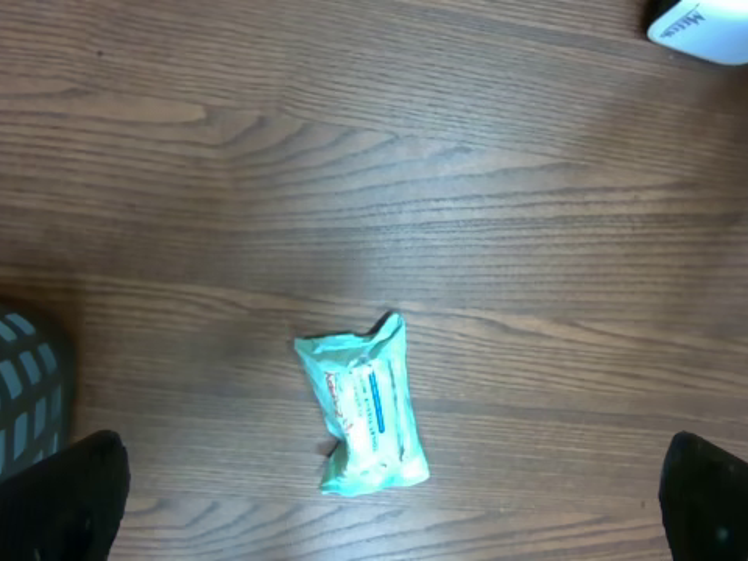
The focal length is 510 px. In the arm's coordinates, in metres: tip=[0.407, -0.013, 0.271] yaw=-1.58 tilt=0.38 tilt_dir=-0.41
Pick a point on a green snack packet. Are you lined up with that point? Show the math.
Green snack packet: pixel (356, 363)
Going straight down, the gripper lands at: (328, 287)
Offset right in the image ~ 0.018 m
Offset up in the image ~ -0.050 m
Image right, in the arm's axes = (cos(yaw), sin(yaw)) = (cos(-1.58), sin(-1.58)) = (-0.009, -1.000)
Image up, in the arm's axes = (-sin(yaw), cos(yaw)) = (1.000, -0.009)
Move = offset right * image right + offset up * image up = 0.018 * (-0.009, -1.000) + (-0.050) * (1.000, -0.009) = (-0.050, -0.018) m
Goal = tip + move = (0.407, -0.013) + (-0.050, -0.018) = (0.357, -0.031) m
Length of the move = sqrt((-0.050)**2 + (-0.018)**2) = 0.053 m
Lined up (within 0.02 m)? 0.053 >= 0.02, so no
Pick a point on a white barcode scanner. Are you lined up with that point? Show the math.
White barcode scanner: pixel (730, 31)
Going straight down, the gripper lands at: (328, 287)
Offset right in the image ~ 0.270 m
Offset up in the image ~ 0.179 m
Image right, in the arm's axes = (cos(yaw), sin(yaw)) = (cos(-1.58), sin(-1.58)) = (-0.009, -1.000)
Image up, in the arm's axes = (-sin(yaw), cos(yaw)) = (1.000, -0.009)
Move = offset right * image right + offset up * image up = 0.270 * (-0.009, -1.000) + 0.179 * (1.000, -0.009) = (0.177, -0.272) m
Goal = tip + move = (0.407, -0.013) + (0.177, -0.272) = (0.584, -0.285) m
Length of the move = sqrt(0.177**2 + (-0.272)**2) = 0.325 m
Lined up (within 0.02 m)? 0.325 >= 0.02, so no
